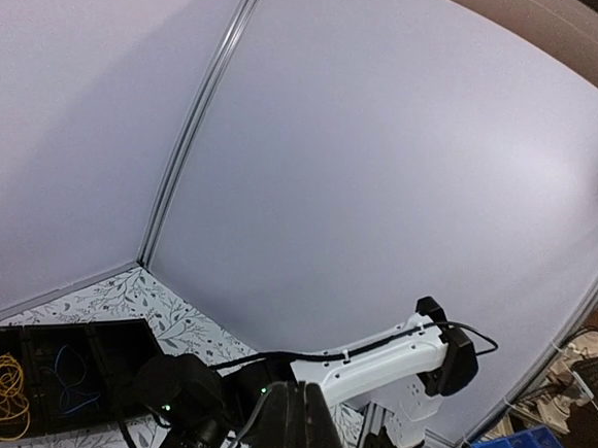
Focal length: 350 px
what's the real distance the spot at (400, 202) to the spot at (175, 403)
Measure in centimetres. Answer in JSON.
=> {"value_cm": 58.7}
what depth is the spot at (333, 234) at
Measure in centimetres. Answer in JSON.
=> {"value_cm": 77.7}
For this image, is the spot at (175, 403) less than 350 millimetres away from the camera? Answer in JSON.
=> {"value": true}
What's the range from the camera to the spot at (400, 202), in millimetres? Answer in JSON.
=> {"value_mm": 721}
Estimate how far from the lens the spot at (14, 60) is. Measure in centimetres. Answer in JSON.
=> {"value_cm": 34.5}
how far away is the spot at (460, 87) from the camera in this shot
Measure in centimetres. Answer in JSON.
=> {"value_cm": 64.0}
